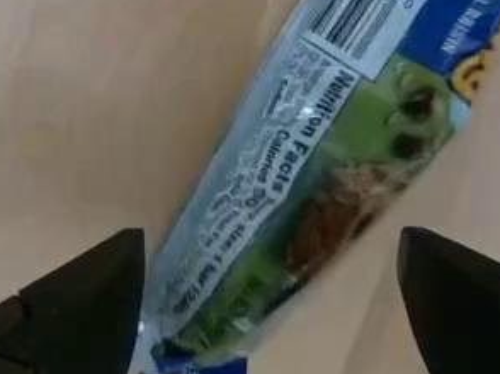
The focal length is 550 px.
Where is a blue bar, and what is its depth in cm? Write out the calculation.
Location: (352, 136)
Edges: (263, 61), (436, 156)
Size in the image = √((436 − 263)² + (156 − 61)²) = 197 px
Actual size ≈ 3.9 cm
Depth = focal length × actual size ÷ size in the image = 550 × 3.9 ÷ 197 = 10.9 cm
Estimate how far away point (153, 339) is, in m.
0.11
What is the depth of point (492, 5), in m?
0.10
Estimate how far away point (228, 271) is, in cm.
10.9
